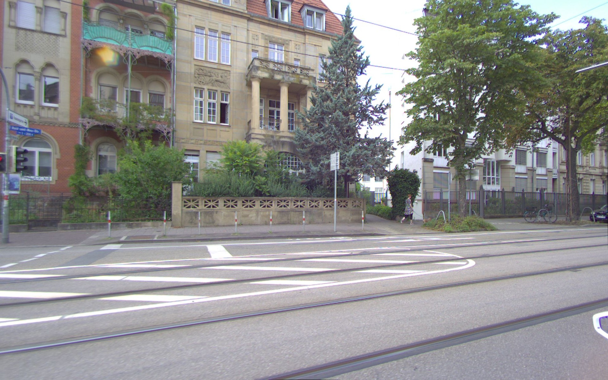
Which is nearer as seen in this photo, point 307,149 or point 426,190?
point 307,149

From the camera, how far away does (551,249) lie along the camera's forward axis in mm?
8428

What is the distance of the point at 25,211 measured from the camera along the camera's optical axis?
13.9 m

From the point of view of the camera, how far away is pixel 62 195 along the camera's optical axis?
52.3ft

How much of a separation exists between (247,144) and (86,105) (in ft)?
31.1

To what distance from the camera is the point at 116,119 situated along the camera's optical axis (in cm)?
1685

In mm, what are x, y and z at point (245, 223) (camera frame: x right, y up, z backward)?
(-3024, -1477, -15417)

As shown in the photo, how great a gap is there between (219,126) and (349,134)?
30.4 feet

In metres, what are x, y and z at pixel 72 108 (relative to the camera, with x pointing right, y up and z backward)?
(-13.22, 4.54, -17.59)

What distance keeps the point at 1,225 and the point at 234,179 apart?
915 cm

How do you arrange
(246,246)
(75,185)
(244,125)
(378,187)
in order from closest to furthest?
(246,246) → (75,185) → (244,125) → (378,187)

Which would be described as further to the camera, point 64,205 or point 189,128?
point 189,128

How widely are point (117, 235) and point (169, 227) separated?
8.35ft

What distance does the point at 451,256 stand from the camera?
7.57 m

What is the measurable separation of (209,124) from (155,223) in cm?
886

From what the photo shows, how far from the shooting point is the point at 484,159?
33171 millimetres

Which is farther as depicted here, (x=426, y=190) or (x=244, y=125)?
(x=426, y=190)

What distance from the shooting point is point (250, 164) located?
17.7m

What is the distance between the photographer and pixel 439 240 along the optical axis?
1057cm

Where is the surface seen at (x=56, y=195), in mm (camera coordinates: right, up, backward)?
(-12674, -135, -15819)

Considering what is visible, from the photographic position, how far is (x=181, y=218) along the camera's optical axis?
47.9 feet

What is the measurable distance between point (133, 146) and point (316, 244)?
11391 millimetres

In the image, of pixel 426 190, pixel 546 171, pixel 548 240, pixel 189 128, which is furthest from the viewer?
pixel 546 171
